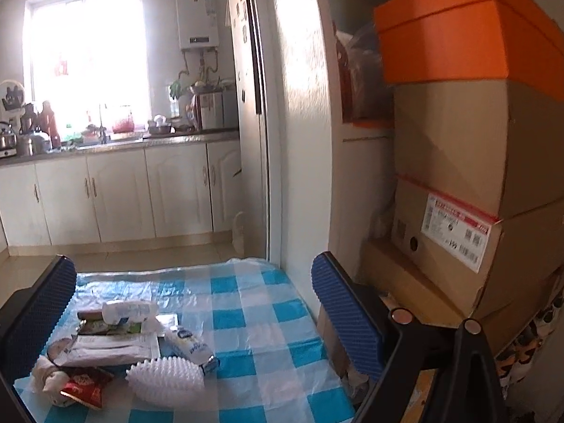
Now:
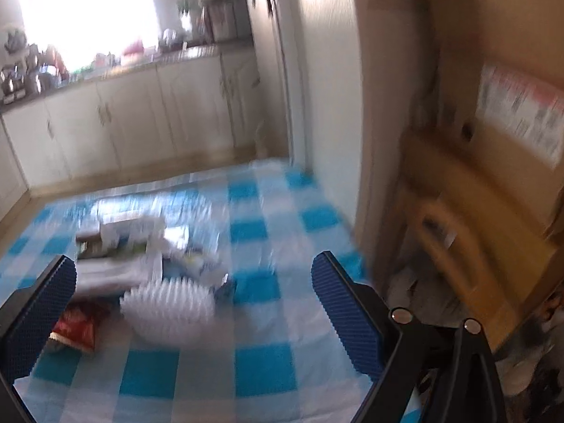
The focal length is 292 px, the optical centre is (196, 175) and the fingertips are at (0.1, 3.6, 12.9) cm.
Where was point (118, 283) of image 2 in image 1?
[121, 356]
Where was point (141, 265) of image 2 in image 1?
[140, 343]
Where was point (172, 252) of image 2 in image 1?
[165, 334]
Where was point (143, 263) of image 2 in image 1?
[141, 341]
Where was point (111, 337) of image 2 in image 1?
[115, 399]
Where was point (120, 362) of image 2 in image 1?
[124, 419]
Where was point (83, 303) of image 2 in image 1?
[90, 370]
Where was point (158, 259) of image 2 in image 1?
[154, 339]
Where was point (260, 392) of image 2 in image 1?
out of view
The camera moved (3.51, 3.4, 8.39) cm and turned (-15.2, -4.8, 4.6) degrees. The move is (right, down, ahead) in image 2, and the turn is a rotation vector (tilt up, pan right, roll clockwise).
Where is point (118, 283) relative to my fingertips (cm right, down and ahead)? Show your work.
In image 1: (121, 356)
Lens distortion: too large to triangulate
Depth by eye ≈ 32.9 cm
Right of the camera ≈ -9.6 cm
Down from the camera ≈ 13.2 cm
From the fingertips = (right, down, depth) - fingertips = (-9.6, 13.2, 32.9) - (0.1, 3.6, 12.9) = (-9.7, 9.6, 20.0) cm
Would closing now pinch that exact spot? no
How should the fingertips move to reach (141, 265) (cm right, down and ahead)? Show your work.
In image 1: (140, 343)
Lens distortion: too large to triangulate
Depth by eye ≈ 35.2 cm
Right of the camera ≈ -7.0 cm
Down from the camera ≈ 11.4 cm
From the fingertips = (right, down, depth) - fingertips = (-7.0, 11.4, 35.2) - (0.1, 3.6, 12.9) = (-7.1, 7.8, 22.3) cm
Would closing now pinch that exact spot? no
